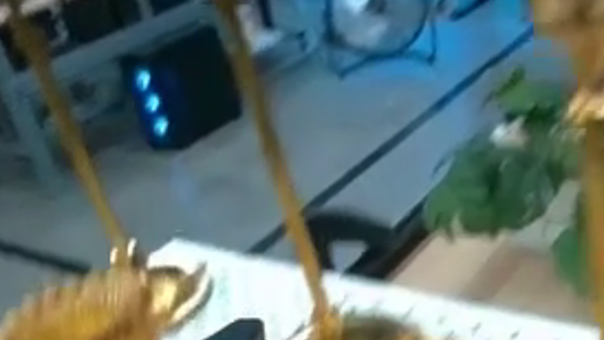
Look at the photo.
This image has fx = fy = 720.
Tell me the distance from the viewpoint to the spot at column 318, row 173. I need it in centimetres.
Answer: About 295.9 cm.
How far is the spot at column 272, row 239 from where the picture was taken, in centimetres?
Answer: About 256.8 cm.
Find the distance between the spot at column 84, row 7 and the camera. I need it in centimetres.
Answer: About 353.6 cm.
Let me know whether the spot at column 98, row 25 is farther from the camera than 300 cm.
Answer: Yes.
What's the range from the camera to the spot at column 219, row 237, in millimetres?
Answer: About 2695 mm.
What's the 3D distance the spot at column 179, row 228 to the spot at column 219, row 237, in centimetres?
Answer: About 24.3 cm.
